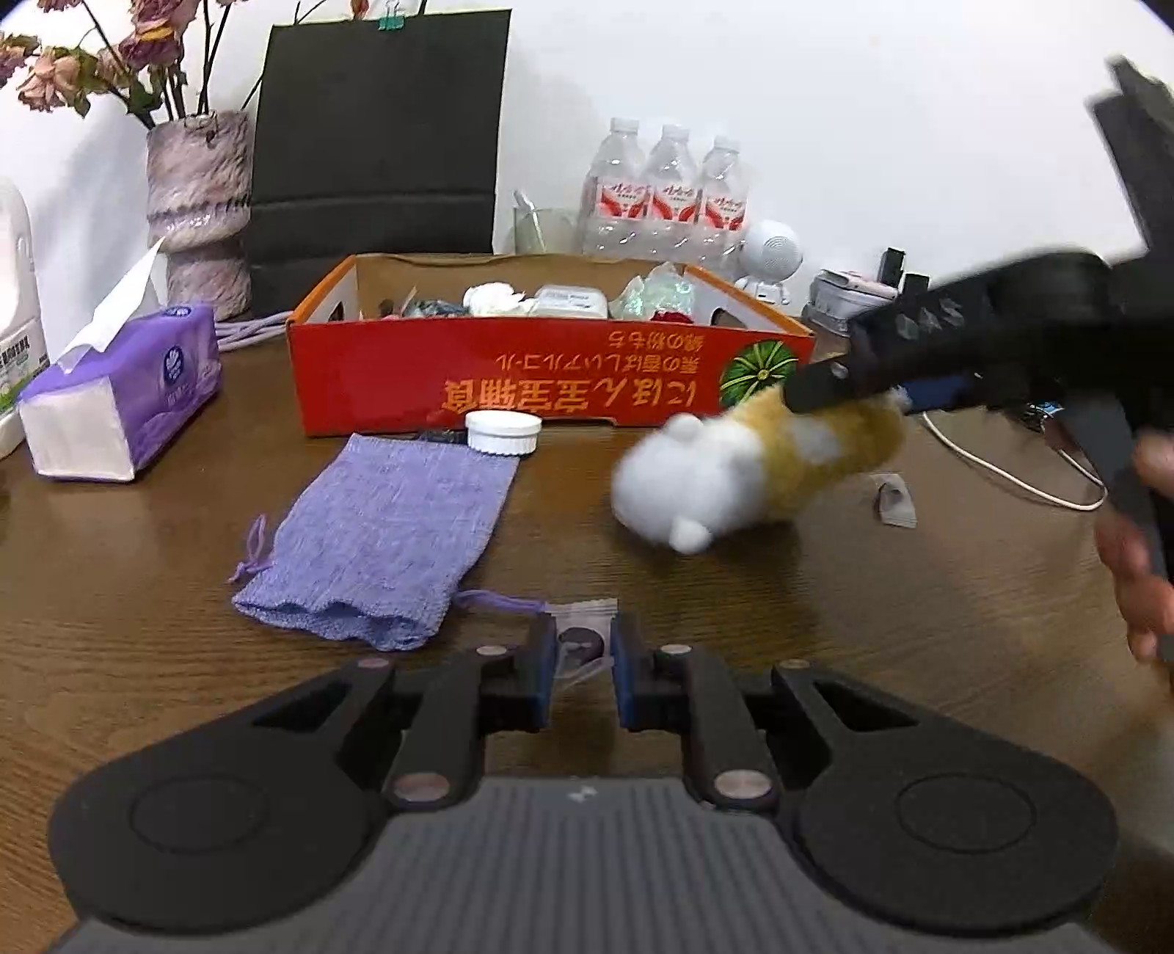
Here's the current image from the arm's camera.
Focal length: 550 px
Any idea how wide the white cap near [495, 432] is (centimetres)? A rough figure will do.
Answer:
roughly 4 centimetres
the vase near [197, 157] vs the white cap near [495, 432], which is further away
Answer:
the vase
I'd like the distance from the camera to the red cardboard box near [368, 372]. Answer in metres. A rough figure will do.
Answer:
roughly 0.28 metres
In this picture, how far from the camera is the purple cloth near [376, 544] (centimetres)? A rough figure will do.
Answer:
roughly 22 centimetres
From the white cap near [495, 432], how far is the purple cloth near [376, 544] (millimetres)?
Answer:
roughly 100 millimetres
